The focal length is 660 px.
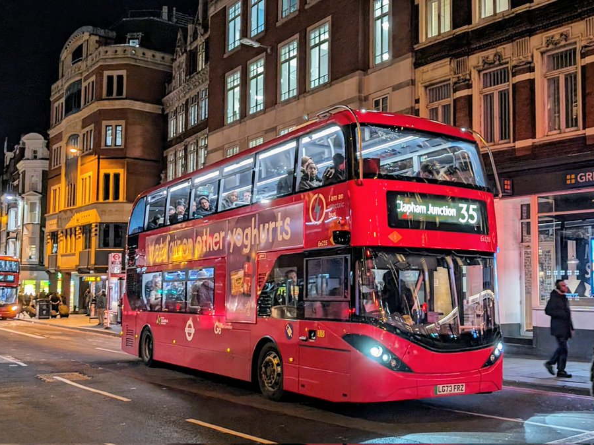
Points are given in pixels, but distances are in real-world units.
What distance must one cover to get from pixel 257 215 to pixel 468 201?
381 cm

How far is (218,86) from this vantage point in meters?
33.1

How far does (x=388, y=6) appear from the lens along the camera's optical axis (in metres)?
22.5

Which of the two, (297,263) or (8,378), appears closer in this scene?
(297,263)

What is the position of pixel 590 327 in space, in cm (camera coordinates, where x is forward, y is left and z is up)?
(1587, -714, -257)

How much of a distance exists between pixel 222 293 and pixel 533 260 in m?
9.12

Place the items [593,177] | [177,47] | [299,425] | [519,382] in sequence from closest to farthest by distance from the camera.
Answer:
[299,425] → [519,382] → [593,177] → [177,47]

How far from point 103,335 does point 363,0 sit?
1710 cm

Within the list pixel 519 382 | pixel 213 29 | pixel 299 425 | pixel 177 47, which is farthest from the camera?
pixel 177 47

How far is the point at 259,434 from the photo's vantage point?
8526 mm

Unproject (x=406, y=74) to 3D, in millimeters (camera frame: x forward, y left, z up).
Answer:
(21459, -3550, 4805)

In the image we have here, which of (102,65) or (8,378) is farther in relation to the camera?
(102,65)

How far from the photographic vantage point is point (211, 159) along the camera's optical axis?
109ft

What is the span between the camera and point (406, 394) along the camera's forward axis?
9.05 meters

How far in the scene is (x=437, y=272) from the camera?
31.3 ft

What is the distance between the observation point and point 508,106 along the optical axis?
1846 cm

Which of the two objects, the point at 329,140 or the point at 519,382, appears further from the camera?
the point at 519,382

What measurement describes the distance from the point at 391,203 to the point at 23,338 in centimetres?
2042

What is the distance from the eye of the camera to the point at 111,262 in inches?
1136

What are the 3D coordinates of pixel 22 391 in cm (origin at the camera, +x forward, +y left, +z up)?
(1241, 501, -309)

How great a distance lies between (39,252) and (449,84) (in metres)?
48.1

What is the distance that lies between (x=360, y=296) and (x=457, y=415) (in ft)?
7.79

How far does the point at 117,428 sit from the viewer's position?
355 inches
